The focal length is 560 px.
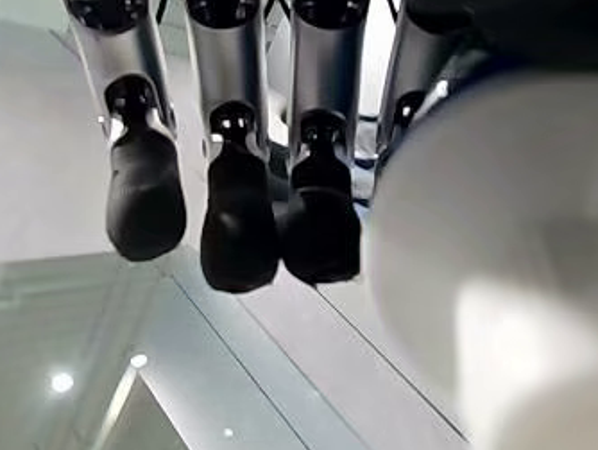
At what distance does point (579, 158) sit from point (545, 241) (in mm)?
12

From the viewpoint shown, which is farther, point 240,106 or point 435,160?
point 240,106

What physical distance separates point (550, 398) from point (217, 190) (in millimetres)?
79

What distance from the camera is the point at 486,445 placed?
85 mm

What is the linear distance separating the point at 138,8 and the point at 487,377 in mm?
92

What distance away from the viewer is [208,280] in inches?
4.72

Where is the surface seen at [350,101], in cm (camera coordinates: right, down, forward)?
(1.1, -2.9, 12.7)

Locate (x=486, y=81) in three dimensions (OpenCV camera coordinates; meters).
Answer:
(0.027, -0.021, 0.081)

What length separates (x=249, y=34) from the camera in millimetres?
118

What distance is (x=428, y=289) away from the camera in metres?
0.09

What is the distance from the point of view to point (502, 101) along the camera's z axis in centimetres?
7.8

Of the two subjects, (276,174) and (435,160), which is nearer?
(435,160)

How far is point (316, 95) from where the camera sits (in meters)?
0.12

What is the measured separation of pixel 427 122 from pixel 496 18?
0.02 meters

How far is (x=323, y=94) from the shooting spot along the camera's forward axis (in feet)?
0.41

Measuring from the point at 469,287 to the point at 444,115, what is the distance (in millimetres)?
27

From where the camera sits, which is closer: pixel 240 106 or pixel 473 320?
pixel 473 320

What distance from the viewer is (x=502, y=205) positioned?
8.2 centimetres

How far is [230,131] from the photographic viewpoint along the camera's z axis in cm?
13.4

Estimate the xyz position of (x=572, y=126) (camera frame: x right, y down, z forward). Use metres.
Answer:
(0.037, -0.014, 0.076)

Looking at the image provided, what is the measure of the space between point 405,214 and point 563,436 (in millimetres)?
40
